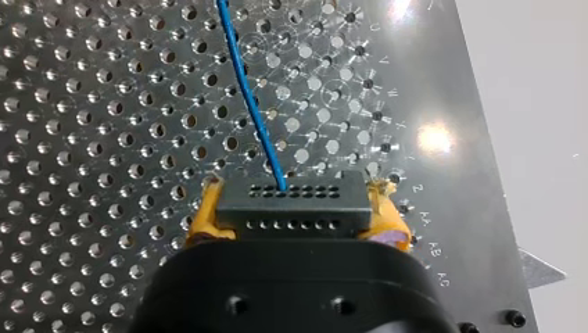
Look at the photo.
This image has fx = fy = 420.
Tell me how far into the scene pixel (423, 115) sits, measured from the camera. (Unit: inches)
It's about 10.5 inches away.

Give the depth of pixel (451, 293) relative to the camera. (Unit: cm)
27.8 centimeters.

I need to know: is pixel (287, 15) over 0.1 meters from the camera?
Yep.

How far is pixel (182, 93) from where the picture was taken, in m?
Pixel (182, 93) sits about 0.266 meters away.

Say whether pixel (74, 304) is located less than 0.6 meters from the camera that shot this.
Yep.

